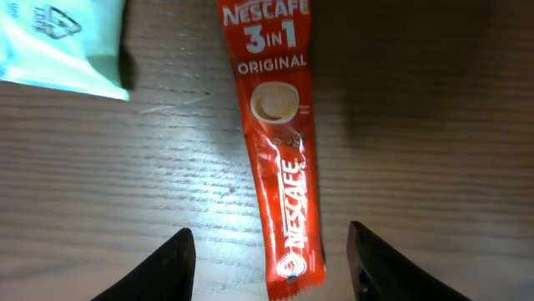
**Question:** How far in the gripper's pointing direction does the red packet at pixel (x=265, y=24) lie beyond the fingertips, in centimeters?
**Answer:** Approx. 3.4 cm.

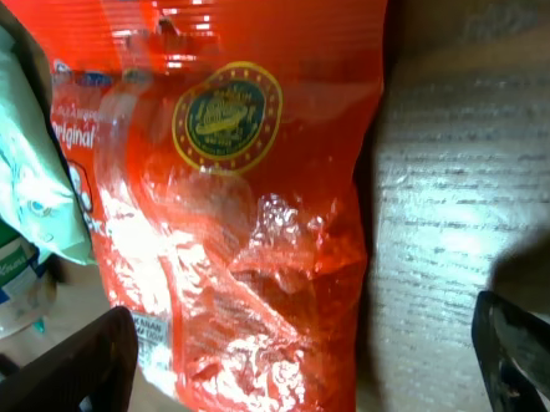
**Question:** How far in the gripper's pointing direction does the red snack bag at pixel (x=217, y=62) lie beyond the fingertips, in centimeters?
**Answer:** Approx. 3.2 cm.

